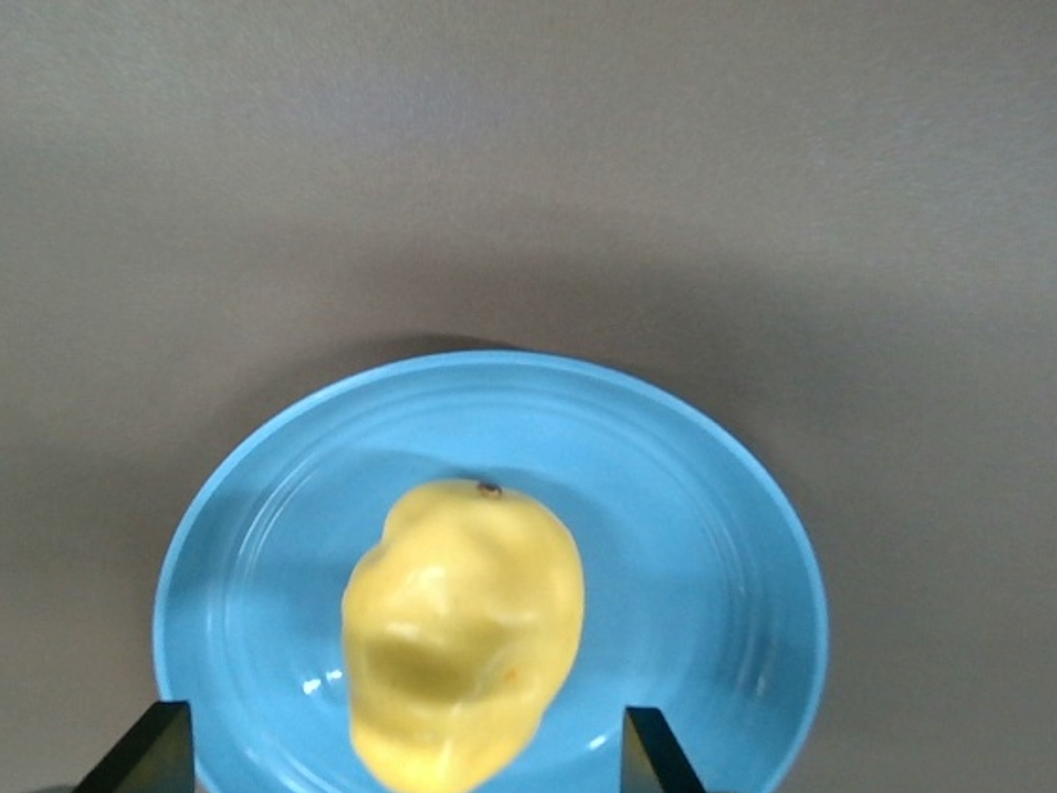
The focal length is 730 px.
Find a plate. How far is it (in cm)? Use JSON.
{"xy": [706, 603], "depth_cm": 23.5}
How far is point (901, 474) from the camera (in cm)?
22.8
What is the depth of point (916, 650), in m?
0.250
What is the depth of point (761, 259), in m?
0.205
